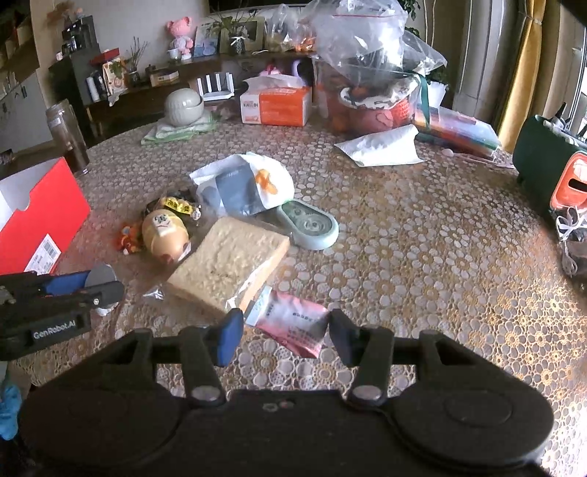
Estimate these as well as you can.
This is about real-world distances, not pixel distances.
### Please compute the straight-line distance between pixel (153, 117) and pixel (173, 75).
~475 mm

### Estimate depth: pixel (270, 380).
~200 mm

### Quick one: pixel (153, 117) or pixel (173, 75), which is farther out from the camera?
Pixel (153, 117)

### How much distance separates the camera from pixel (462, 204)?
~341 mm

